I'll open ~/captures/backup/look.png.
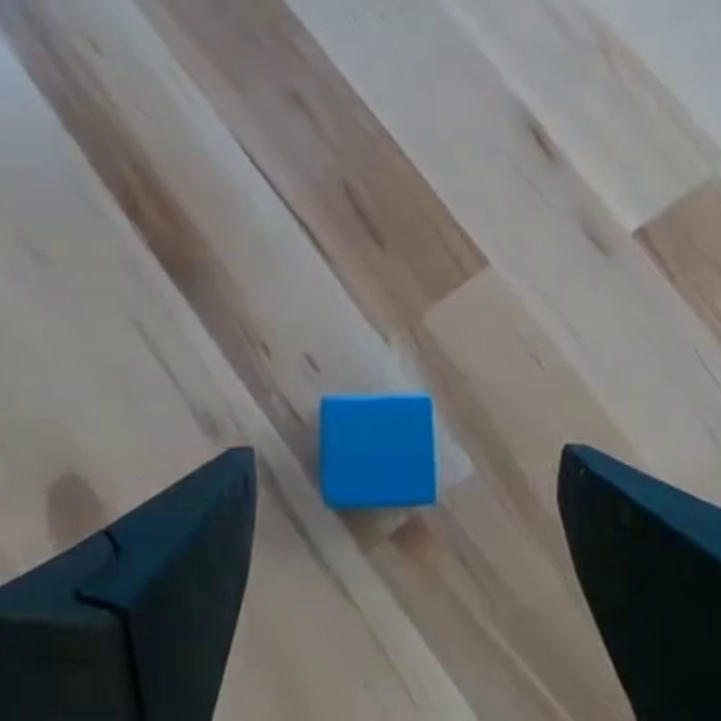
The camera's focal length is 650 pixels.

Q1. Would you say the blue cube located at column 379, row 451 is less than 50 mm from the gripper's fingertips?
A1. no

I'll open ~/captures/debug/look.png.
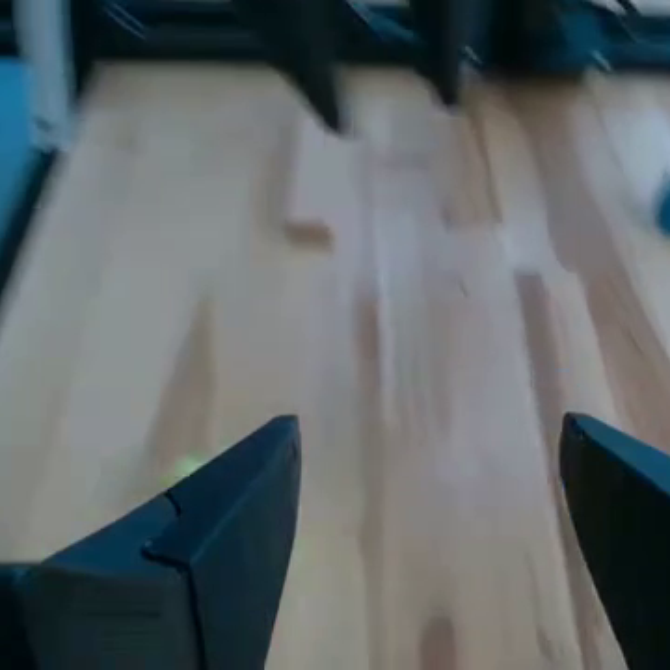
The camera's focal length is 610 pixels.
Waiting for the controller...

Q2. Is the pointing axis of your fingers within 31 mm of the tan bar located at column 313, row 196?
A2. no

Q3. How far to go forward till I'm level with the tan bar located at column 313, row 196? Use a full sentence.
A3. The approach-axis offset between the TCP and the tan bar located at column 313, row 196 is 337 mm.

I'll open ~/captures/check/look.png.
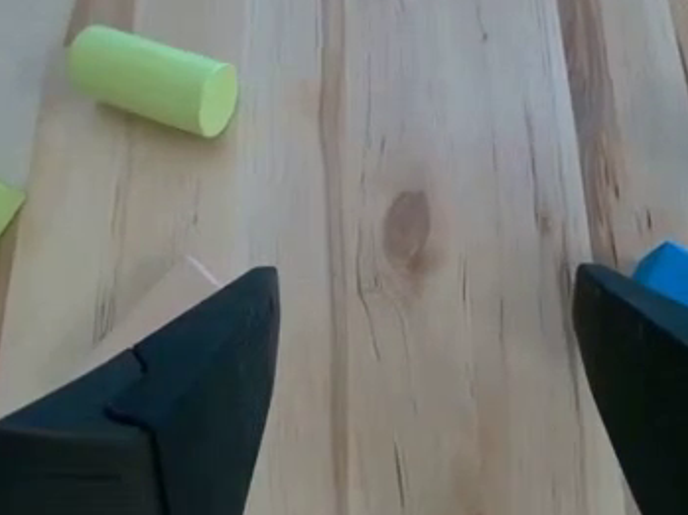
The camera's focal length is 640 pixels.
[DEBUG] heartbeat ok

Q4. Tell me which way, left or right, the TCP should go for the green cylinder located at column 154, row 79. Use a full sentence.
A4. Aligning the TCP with the green cylinder located at column 154, row 79 requires a shift to the left.

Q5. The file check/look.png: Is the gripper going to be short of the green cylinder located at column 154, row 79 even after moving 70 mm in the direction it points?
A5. yes

